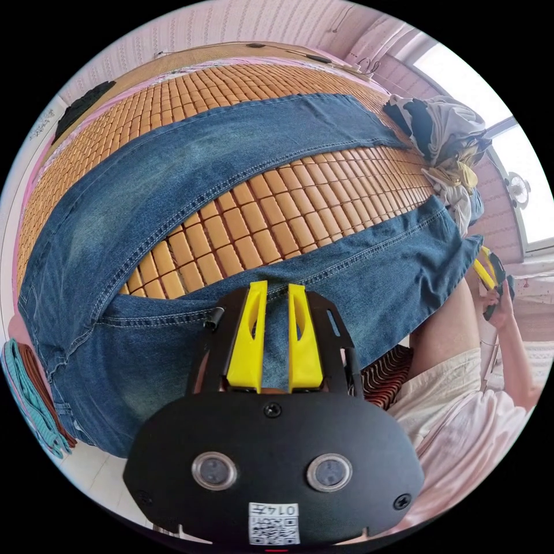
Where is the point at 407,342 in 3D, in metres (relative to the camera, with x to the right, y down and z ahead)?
(0.418, 0.195, 0.405)

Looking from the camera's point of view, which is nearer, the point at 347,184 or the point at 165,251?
the point at 165,251

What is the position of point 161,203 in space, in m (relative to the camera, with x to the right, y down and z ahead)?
(-0.183, -0.122, 0.196)

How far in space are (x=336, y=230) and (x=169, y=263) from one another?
0.928ft

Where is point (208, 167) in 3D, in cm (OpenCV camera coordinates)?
(-12.0, -19.5, 22.1)

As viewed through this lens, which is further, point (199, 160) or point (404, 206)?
point (404, 206)

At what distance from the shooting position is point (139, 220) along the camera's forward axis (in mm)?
186

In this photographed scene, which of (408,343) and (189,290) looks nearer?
(189,290)

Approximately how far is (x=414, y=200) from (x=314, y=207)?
368mm

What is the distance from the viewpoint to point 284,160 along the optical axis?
0.837 feet

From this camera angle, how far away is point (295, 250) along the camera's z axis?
255 mm

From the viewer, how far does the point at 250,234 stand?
0.24 m

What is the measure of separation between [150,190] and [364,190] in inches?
16.77

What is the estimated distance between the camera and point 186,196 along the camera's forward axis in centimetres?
20.7

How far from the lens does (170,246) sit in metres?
0.21

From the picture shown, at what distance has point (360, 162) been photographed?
309 mm

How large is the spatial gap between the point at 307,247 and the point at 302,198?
9.3 centimetres

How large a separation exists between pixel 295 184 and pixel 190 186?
181 mm

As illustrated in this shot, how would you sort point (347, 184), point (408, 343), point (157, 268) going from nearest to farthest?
point (157, 268) → point (347, 184) → point (408, 343)

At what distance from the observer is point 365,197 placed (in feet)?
0.99

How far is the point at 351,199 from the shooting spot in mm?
290

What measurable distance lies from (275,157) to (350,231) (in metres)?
0.20

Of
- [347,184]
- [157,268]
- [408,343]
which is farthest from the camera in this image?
[408,343]
